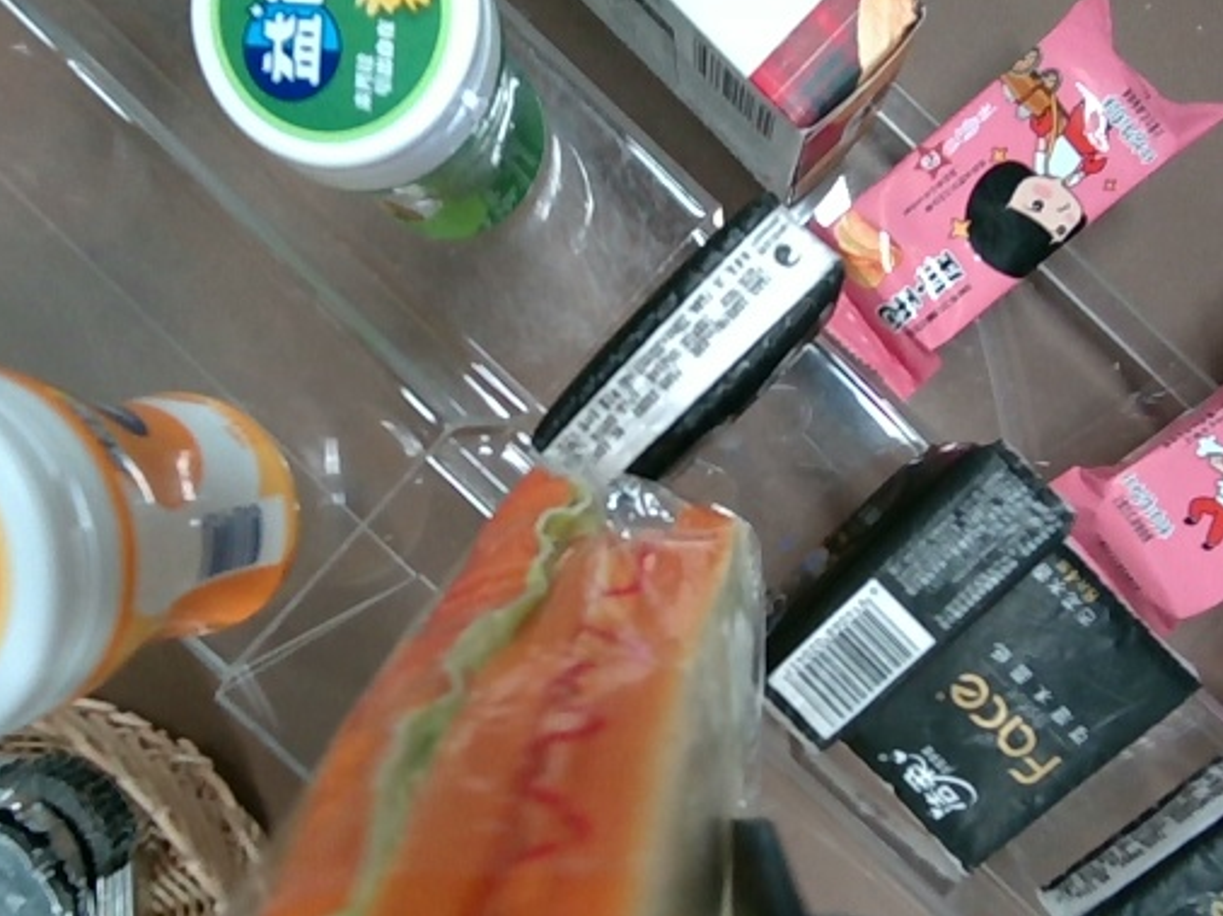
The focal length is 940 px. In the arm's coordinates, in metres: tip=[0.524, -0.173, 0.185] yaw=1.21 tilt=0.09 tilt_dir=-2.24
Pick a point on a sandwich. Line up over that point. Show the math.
Sandwich: pixel (537, 777)
Spot straight below the gripper: (636, 624)
Error right in the image: about 0.004 m
Error up in the image: about 0.028 m, ignoring height (the point only appears below the landing spot because of the viewpoint)
Image right, in the arm's axes = (cos(yaw), sin(yaw)) = (cos(1.21), sin(1.21)) = (0.353, 0.936)
Image up, in the arm's axes = (-sin(yaw), cos(yaw)) = (-0.936, 0.353)
Move = error right * image right + error up * image up = 0.004 * (0.353, 0.936) + 0.028 * (-0.936, 0.353) = (-0.025, 0.014) m
Target = tip + move = (0.524, -0.173) + (-0.025, 0.014) = (0.499, -0.159) m
Length of the move = sqrt((-0.025)^2 + 0.014^2) = 0.029 m
Lined up before moving (within 0.02 m)? 0.029 >= 0.02, so no
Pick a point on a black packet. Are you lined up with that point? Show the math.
Black packet: pixel (692, 341)
Spot straight below the gripper: (636, 624)
Error right in the image: about 0.023 m
Error up in the image: about 0.088 m
Image right, in the arm's axes = (cos(yaw), sin(yaw)) = (cos(1.21), sin(1.21)) = (0.353, 0.936)
Image up, in the arm's axes = (-sin(yaw), cos(yaw)) = (-0.936, 0.353)
Move = error right * image right + error up * image up = 0.023 * (0.353, 0.936) + 0.088 * (-0.936, 0.353) = (-0.074, 0.053) m
Target = tip + move = (0.524, -0.173) + (-0.074, 0.053) = (0.450, -0.120) m
Length of the move = sqrt((-0.074)^2 + 0.053^2) = 0.091 m
Lined up (within 0.02 m)? 0.091 >= 0.02, so no
